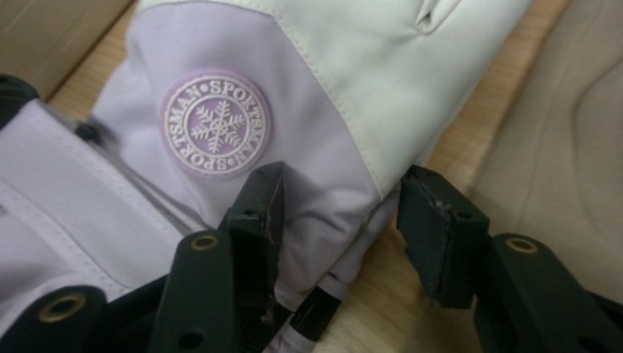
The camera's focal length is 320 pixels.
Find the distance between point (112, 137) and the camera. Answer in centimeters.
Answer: 15.4
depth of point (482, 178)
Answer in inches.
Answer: 4.6
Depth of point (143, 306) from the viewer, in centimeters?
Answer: 6.4
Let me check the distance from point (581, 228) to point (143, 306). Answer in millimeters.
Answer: 127
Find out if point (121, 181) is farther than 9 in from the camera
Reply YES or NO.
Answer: NO
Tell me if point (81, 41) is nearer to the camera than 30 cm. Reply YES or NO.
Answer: YES
